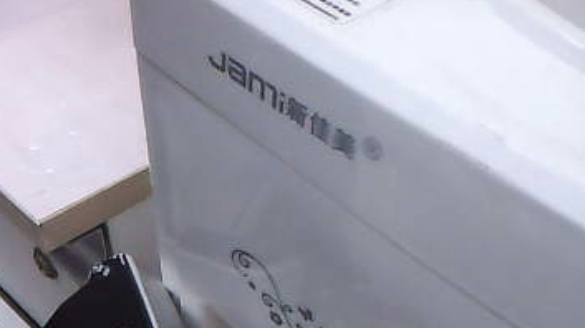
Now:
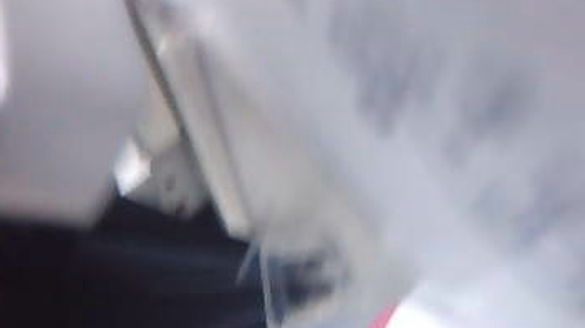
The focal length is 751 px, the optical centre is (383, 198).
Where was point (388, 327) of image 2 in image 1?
out of view
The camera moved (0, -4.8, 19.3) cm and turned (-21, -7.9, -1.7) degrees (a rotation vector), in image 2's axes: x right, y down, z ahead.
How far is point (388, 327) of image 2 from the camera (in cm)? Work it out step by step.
Same point in image 1: out of view, so can't triangulate
Depth by eye: about 11.8 cm
